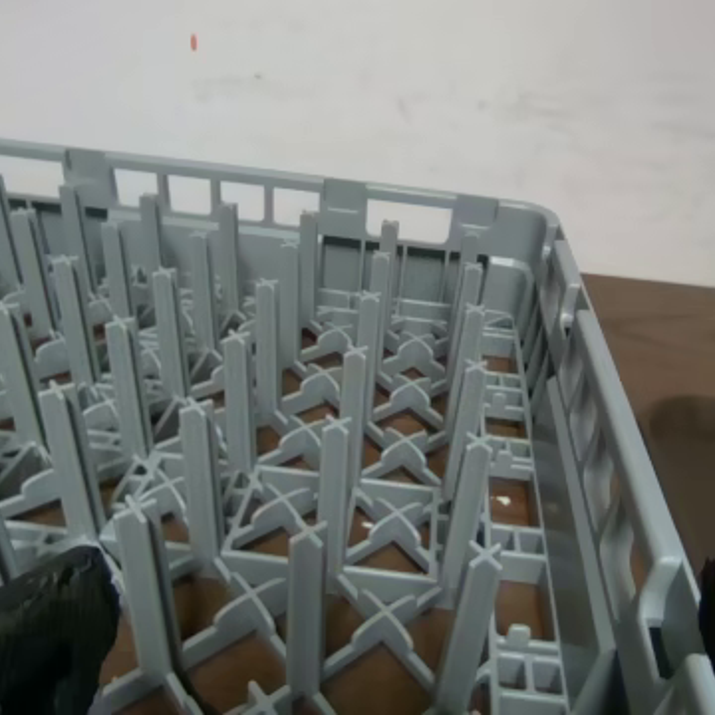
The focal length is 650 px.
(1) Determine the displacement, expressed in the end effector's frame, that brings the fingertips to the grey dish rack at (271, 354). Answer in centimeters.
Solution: 7.1 to the left, then 8.1 down, then 24.7 forward
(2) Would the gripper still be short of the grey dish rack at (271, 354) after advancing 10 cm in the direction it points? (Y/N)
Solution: Y
